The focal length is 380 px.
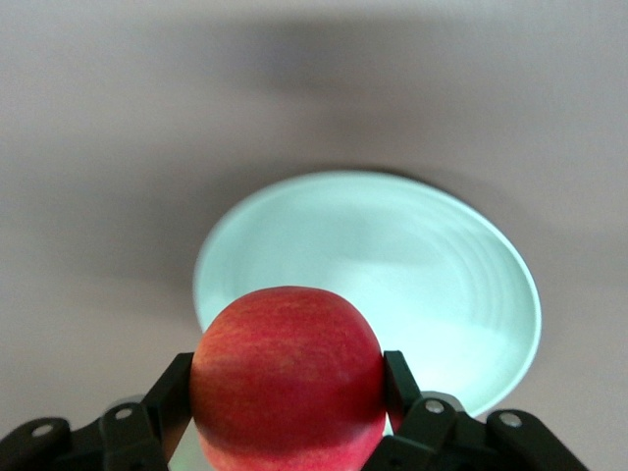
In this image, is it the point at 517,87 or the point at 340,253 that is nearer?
the point at 517,87

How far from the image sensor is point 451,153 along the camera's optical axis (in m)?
0.212

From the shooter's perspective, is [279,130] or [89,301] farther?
[89,301]

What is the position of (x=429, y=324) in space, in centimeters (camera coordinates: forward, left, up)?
(26.2, -7.8, -6.0)

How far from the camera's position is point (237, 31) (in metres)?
0.201

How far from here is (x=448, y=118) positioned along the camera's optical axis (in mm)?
204

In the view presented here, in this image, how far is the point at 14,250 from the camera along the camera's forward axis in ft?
1.018

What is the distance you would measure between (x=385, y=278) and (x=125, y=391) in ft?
0.981

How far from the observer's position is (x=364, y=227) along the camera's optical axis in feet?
0.769

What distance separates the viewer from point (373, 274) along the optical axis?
0.822ft

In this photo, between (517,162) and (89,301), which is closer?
(517,162)

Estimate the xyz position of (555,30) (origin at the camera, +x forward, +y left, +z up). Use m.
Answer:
(0.177, -0.113, 0.097)

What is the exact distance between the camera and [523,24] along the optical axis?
17.8cm

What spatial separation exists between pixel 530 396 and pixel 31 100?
1.339ft

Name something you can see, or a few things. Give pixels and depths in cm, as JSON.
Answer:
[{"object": "pale green plate", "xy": [422, 255], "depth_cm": 23.7}, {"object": "red apple", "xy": [287, 378], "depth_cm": 12.6}]

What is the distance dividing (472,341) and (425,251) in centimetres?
7.9

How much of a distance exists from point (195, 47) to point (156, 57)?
2.5cm

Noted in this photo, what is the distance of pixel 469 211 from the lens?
0.684ft
